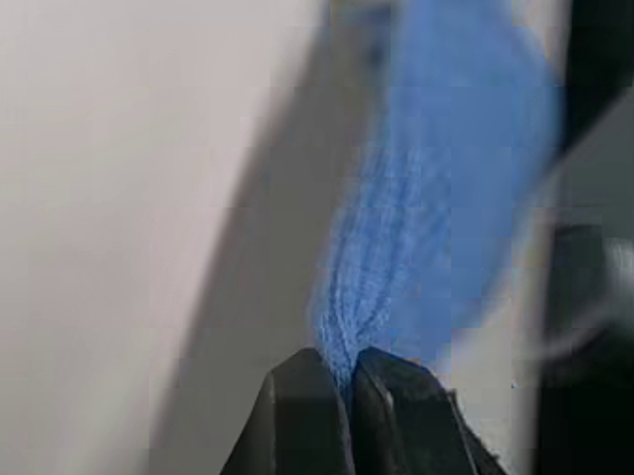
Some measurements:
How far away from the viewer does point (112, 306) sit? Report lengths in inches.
It's roughly 6 inches from the lens.
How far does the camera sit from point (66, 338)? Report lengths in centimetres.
Approximately 14 centimetres.
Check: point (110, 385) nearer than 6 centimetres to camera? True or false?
False
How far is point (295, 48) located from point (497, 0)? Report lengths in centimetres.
My estimate is 6 centimetres.
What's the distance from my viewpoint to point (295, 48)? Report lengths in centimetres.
The camera is 21 centimetres from point (295, 48).
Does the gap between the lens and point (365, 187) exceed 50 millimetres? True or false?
True
